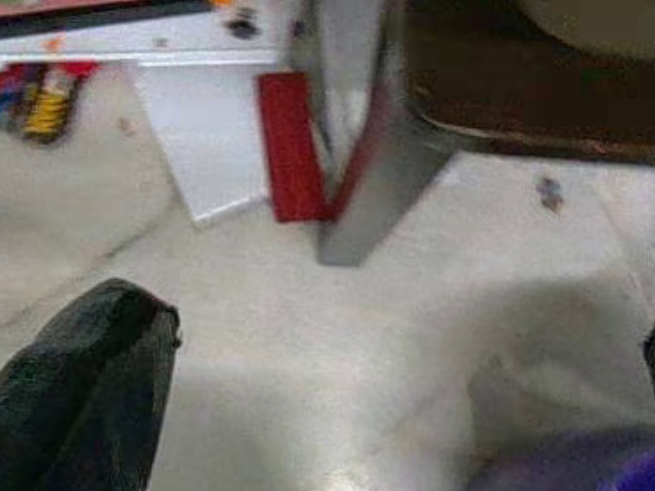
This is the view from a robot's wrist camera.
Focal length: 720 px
* **the red book length estimate:** 13.9 cm.
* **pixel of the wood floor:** No wood floor in this image.
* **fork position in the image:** Not visible.
